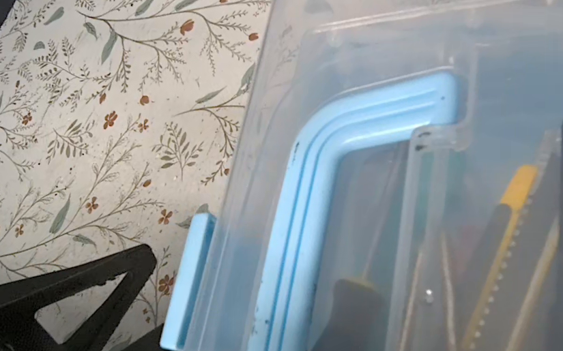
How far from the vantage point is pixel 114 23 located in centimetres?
48.3

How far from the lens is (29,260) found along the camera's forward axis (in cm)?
39.0

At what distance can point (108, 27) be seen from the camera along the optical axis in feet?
1.591

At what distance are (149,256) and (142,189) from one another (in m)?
0.137

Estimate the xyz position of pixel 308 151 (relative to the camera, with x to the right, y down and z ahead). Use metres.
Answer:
(0.009, -0.007, 0.154)

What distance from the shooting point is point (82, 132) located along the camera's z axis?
43.2 cm

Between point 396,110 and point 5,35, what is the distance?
1.971 feet

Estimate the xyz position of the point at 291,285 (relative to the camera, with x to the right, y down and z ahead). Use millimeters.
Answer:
(3, 32, 139)

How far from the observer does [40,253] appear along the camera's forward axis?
15.24 inches

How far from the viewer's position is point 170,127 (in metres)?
0.380

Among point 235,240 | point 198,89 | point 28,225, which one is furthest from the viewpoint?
point 28,225

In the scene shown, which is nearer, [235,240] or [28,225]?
[235,240]

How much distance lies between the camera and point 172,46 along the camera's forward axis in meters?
0.423

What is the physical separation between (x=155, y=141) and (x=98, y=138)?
70 millimetres

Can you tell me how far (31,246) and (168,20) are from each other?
229 mm

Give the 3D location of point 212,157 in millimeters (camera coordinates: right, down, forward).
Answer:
(-52, -11, 345)

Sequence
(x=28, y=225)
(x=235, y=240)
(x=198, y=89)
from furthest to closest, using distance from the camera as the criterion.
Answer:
1. (x=28, y=225)
2. (x=198, y=89)
3. (x=235, y=240)

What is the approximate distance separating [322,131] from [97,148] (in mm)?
314

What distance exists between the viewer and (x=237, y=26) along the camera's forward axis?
0.396 metres

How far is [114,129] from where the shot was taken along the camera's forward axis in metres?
0.411

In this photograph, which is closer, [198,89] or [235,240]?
[235,240]

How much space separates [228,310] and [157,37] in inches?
13.53
